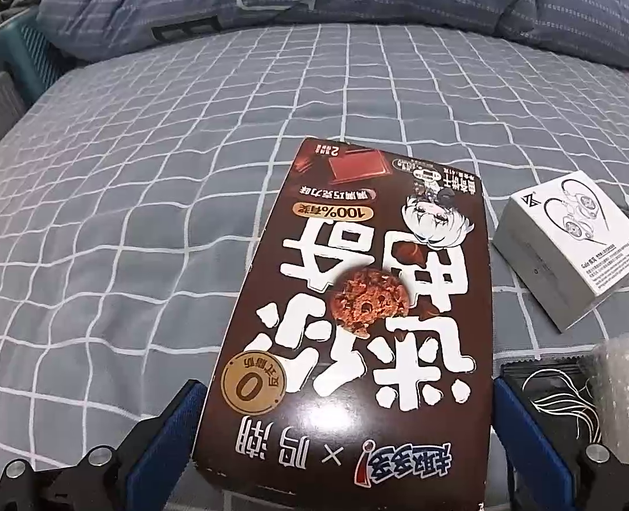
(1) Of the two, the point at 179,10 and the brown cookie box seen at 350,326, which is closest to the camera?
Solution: brown cookie box seen at 350,326
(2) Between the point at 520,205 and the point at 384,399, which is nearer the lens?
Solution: point at 384,399
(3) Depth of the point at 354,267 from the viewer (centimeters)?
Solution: 12.4
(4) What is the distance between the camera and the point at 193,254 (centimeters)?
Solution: 20.3
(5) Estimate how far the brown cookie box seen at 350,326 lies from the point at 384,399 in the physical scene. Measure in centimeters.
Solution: 2.6
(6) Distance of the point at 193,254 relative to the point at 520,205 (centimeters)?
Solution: 18.4
